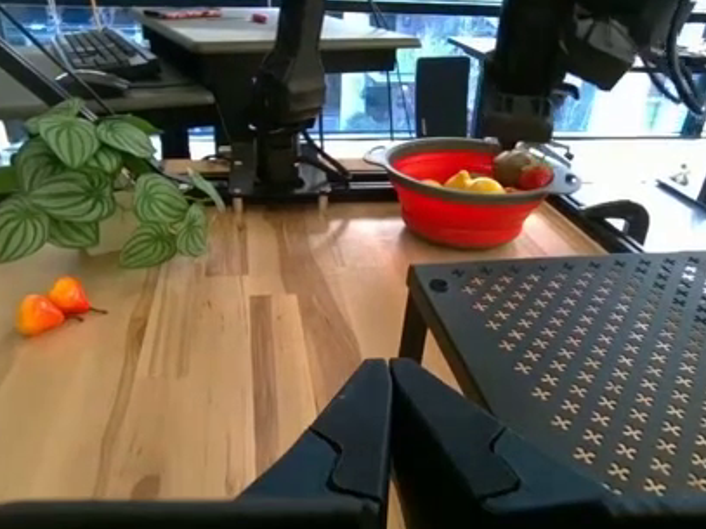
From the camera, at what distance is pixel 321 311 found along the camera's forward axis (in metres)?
0.517

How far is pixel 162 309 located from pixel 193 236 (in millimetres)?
89

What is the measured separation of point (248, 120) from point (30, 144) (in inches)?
10.20

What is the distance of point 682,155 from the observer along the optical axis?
4.170 m

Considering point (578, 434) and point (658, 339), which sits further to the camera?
point (658, 339)

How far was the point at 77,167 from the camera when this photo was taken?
1.697ft

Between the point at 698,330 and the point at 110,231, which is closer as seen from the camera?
the point at 698,330

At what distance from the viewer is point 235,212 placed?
70.4 centimetres

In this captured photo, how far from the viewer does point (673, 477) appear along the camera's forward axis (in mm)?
184

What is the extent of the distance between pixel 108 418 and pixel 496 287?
0.276m

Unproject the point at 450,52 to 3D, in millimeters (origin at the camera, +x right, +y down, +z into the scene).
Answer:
(605, -1322, 3561)

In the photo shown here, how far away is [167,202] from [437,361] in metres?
0.305

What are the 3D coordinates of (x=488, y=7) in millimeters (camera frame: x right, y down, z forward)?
(841, -1599, 3551)

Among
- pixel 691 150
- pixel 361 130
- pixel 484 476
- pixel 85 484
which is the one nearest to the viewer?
pixel 484 476

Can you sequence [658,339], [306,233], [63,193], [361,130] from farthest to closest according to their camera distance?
1. [361,130]
2. [306,233]
3. [63,193]
4. [658,339]

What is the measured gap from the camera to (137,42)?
1294 mm

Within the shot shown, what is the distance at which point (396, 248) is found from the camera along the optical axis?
0.637 meters

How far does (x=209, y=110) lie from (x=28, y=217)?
0.600 meters

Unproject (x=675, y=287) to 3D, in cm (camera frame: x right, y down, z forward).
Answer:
(17.1, 1.2, 29.9)

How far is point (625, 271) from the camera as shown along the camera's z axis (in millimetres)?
311

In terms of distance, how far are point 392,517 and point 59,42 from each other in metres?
1.284

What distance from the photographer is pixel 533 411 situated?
20.9cm

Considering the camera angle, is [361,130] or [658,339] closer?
[658,339]
